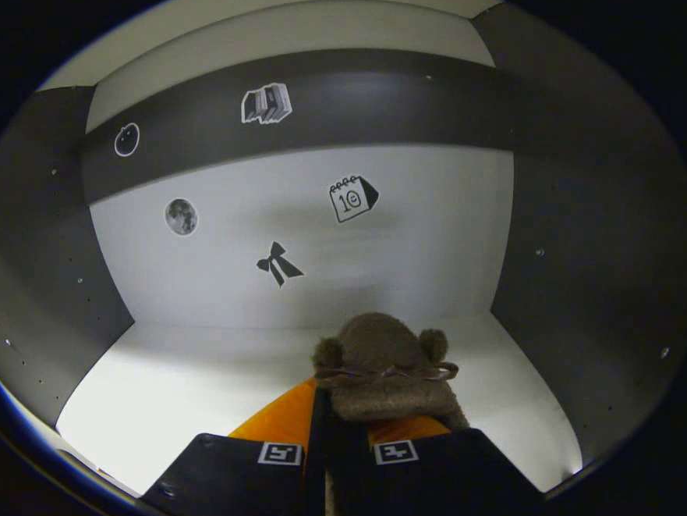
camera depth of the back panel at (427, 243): 23.2 cm
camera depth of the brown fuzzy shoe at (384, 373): 10.9 cm
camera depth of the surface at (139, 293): 24.7 cm
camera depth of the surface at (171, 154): 18.5 cm
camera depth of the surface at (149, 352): 21.0 cm
